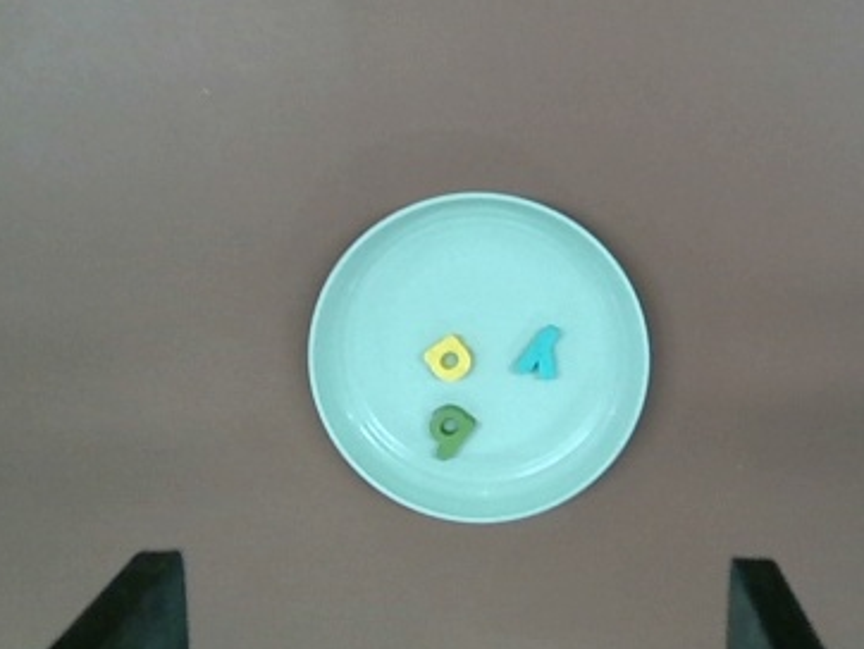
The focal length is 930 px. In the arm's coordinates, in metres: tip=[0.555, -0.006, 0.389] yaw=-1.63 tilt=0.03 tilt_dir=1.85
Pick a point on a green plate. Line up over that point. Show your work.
Green plate: at (480, 268)
Going straight down, the gripper lands at: (521, 260)
Error right in the picture: about -0.025 m
Error up in the picture: about -0.004 m
Picture right, in the arm's axes = (cos(yaw), sin(yaw)) = (cos(-1.63), sin(-1.63)) = (-0.059, -0.998)
Picture up, in the arm's axes = (-sin(yaw), cos(yaw)) = (0.998, -0.059)
Move = error right * picture right + error up * picture up = -0.025 * (-0.059, -0.998) + (-0.004) * (0.998, -0.059) = (-0.003, 0.025) m
New position = tip + move = (0.555, -0.006) + (-0.003, 0.025) = (0.552, 0.019) m
Length of the move = sqrt((-0.003)^2 + 0.025^2) = 0.025 m
Lined up before the move (within 0.02 m)? 0.025 >= 0.02, so no
